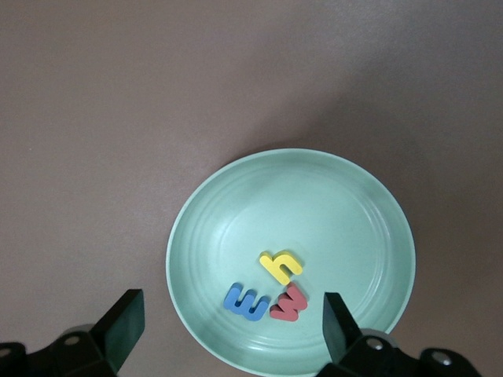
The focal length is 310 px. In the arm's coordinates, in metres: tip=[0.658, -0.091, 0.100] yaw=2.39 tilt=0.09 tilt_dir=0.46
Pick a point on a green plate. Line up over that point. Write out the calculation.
Green plate: at (315, 195)
Spot straight below the gripper: (245, 244)
Error right in the picture ≈ 0.059 m
Error up in the picture ≈ 0.042 m
Picture right, in the arm's axes = (cos(yaw), sin(yaw)) = (cos(2.39), sin(2.39)) = (-0.731, 0.683)
Picture up, in the arm's axes = (-sin(yaw), cos(yaw)) = (-0.683, -0.731)
Move = error right × picture right + error up × picture up = 0.059 × (-0.731, 0.683) + 0.042 × (-0.683, -0.731) = (-0.072, 0.010) m
Target = tip + move = (0.658, -0.091) + (-0.072, 0.010) = (0.586, -0.081) m
Distance to move = √((-0.072)² + 0.010²) = 0.073 m
Lined up before the move (within 0.02 m)? 0.073 ≥ 0.02, so no
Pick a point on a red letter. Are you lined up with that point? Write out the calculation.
Red letter: at (288, 303)
Spot straight below the gripper: (245, 244)
Error right in the picture ≈ 0.037 m
Error up in the picture ≈ -0.054 m
Picture right, in the arm's axes = (cos(yaw), sin(yaw)) = (cos(2.39), sin(2.39)) = (-0.731, 0.683)
Picture up, in the arm's axes = (-sin(yaw), cos(yaw)) = (-0.683, -0.731)
Move = error right × picture right + error up × picture up = 0.037 × (-0.731, 0.683) + (-0.054) × (-0.683, -0.731) = (0.010, 0.065) m
Target = tip + move = (0.658, -0.091) + (0.010, 0.065) = (0.668, -0.026) m
Distance to move = √(0.010² + 0.065²) = 0.066 m
Lined up (within 0.02 m)? 0.066 ≥ 0.02, so no
